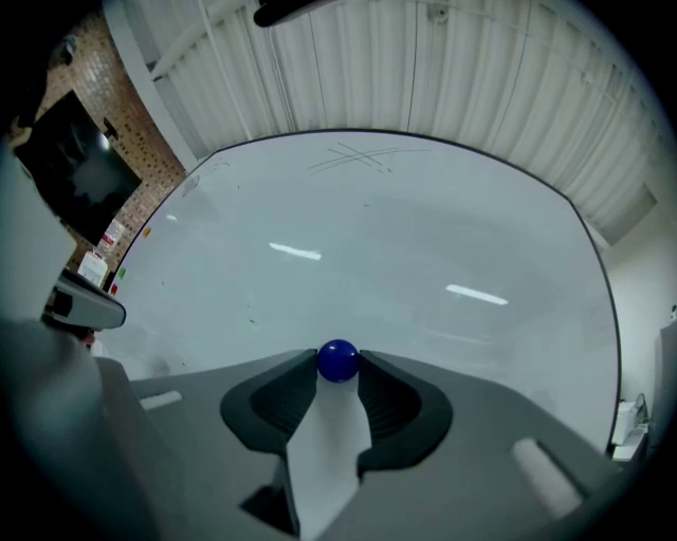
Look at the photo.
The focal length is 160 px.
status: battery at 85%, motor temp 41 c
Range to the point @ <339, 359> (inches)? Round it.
4 inches
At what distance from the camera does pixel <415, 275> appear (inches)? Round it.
5 inches
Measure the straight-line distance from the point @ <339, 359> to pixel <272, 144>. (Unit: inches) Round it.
19 inches
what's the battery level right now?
the battery is at 85%.
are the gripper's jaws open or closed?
nearly closed, on a blue ball
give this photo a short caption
wrist view facing a whiteboard
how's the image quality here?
it's a bit soft, with strong fisheye distortion and dark corners.
